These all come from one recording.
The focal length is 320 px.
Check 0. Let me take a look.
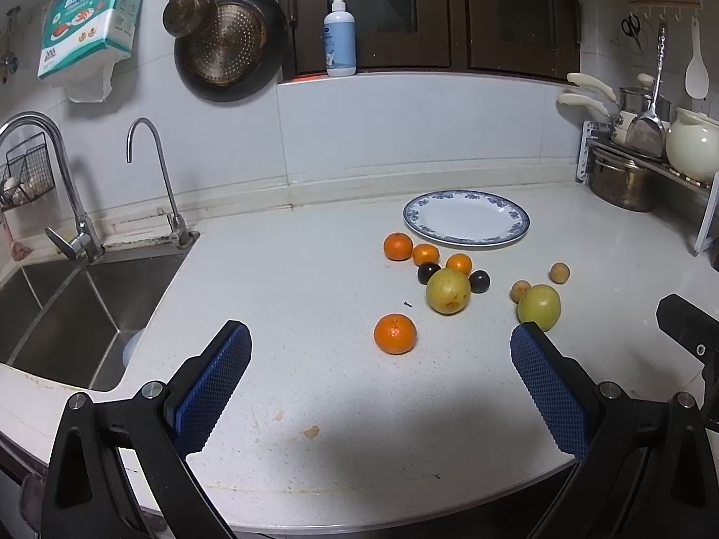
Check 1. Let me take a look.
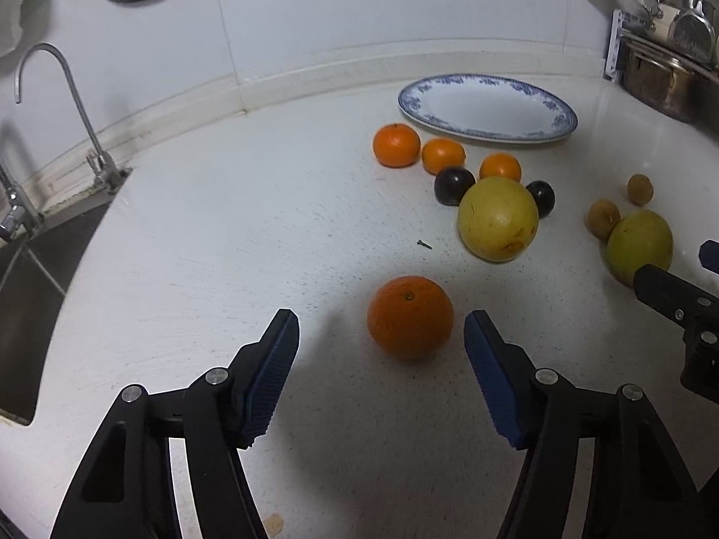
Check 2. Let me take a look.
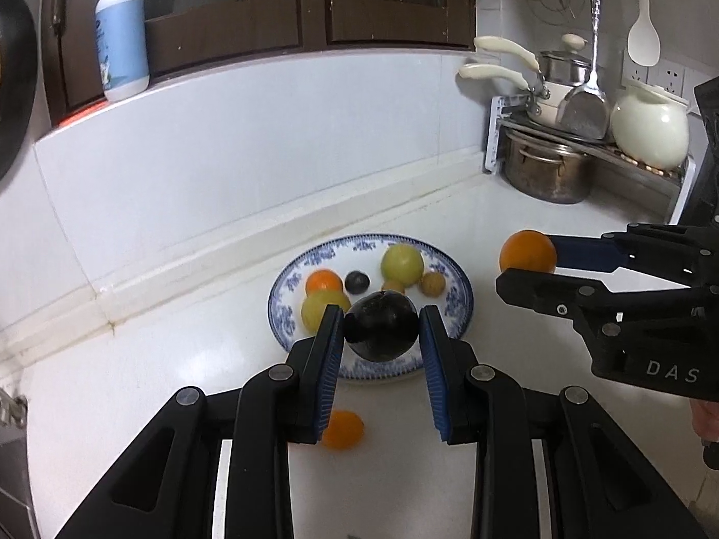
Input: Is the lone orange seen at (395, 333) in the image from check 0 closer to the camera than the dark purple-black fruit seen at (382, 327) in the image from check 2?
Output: No
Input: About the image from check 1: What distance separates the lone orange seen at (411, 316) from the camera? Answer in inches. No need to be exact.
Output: 5 inches
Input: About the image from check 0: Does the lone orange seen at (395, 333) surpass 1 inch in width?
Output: Yes
